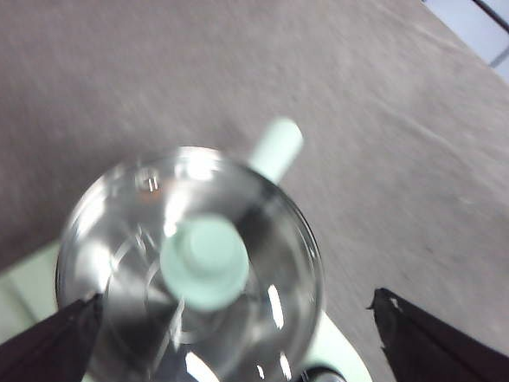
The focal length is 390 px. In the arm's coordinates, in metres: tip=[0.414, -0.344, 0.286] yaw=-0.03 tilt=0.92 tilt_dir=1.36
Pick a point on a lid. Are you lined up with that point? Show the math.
Lid: pixel (200, 255)
Spot straight below the gripper: (195, 366)
Offset right in the image: about -0.006 m
Offset up in the image: about 0.044 m
Image right, in the arm's axes = (cos(yaw), sin(yaw)) = (cos(-0.03), sin(-0.03)) = (1.000, -0.030)
Image up, in the arm's axes = (-sin(yaw), cos(yaw)) = (0.030, 1.000)
Move = offset right * image right + offset up * image up = -0.006 * (1.000, -0.030) + 0.044 * (0.030, 1.000) = (-0.005, 0.044) m
Goal = tip + move = (0.414, -0.344) + (-0.005, 0.044) = (0.409, -0.300) m
Distance to move = sqrt((-0.005)^2 + 0.044^2) = 0.044 m
Lined up (within 0.02 m)? 0.044 >= 0.02, so no
